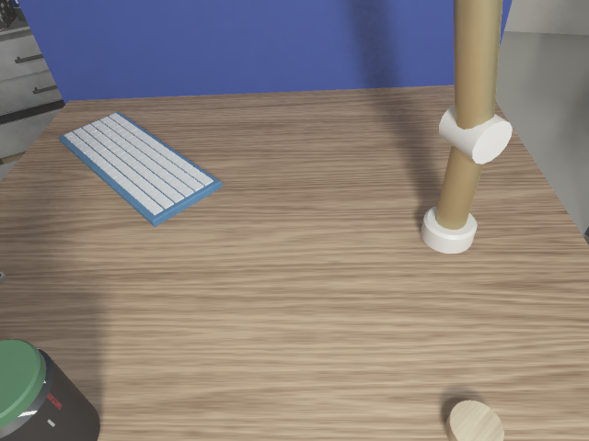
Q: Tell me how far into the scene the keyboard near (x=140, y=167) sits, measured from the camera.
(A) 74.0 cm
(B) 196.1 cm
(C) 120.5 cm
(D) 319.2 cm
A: A
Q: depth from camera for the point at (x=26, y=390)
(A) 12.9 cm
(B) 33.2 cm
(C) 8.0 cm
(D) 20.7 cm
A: B
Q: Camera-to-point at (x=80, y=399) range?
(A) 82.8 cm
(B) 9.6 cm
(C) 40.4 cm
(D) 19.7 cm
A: C
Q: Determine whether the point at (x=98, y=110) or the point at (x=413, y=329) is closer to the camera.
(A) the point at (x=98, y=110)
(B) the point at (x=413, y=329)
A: B
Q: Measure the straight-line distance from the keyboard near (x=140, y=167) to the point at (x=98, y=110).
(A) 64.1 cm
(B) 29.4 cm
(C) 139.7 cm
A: B
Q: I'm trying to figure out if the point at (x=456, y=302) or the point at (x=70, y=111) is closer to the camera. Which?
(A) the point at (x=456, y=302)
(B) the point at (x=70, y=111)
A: A
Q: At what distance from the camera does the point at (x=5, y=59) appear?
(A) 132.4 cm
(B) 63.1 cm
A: A
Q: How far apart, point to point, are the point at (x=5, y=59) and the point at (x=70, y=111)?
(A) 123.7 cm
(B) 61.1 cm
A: B
